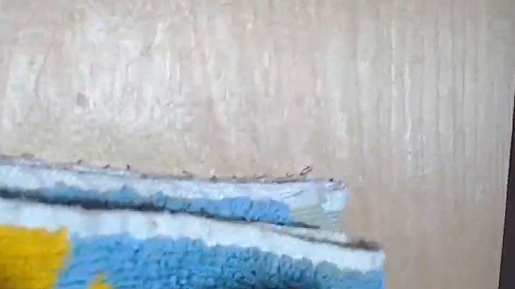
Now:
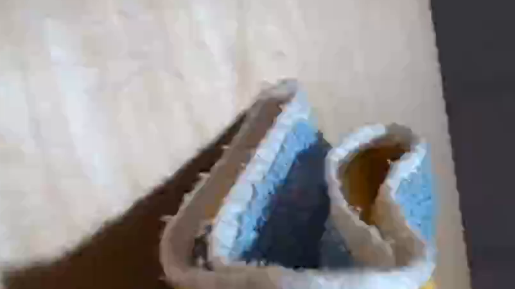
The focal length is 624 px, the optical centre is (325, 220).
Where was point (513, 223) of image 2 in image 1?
out of view
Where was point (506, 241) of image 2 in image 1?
out of view
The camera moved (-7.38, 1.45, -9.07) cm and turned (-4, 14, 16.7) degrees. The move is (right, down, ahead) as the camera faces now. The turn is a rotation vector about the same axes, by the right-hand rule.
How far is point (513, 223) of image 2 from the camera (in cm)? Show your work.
Same point in image 1: out of view, so can't triangulate
Estimated depth ≈ 93.5 cm
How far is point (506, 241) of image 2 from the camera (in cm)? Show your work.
Same point in image 1: out of view, so can't triangulate
Estimated depth ≈ 94.9 cm
